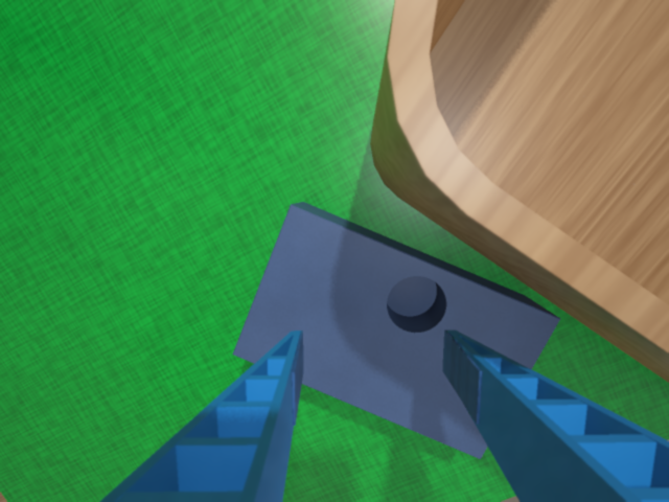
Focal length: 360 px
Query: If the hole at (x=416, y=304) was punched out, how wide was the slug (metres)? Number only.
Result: 0.027
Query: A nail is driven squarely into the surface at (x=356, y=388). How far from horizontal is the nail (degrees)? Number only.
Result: 90
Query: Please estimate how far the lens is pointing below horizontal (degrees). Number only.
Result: 79
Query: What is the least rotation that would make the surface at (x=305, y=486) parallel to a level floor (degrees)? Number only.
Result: 0
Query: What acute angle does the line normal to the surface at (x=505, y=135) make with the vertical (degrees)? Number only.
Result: 0
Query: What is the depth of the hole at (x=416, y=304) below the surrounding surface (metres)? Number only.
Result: 0.022
